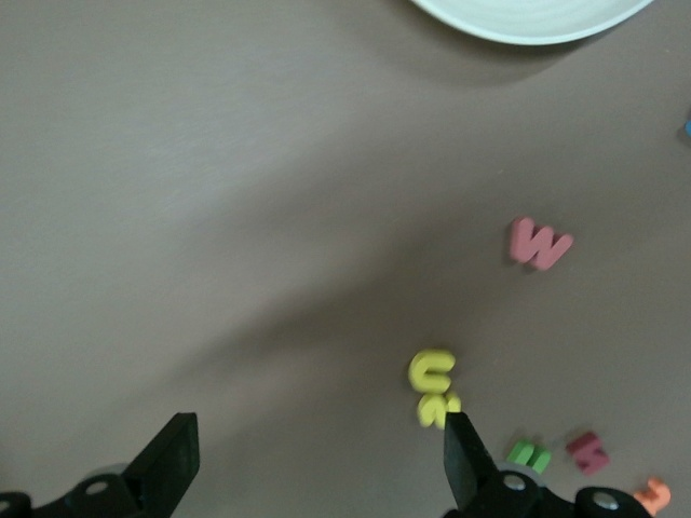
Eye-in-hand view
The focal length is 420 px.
The spot at pixel (134, 335) — depth? Reply in plain English.
=> It's roughly 23.3 cm from the lens.
I want to know how far the spot at pixel (302, 398) is from the camera. Reply in plain English.
=> Looks like 25.4 cm.
What's the distance from my viewpoint to the spot at pixel (30, 37)? Reply in plain English.
=> That's 19.5 cm.
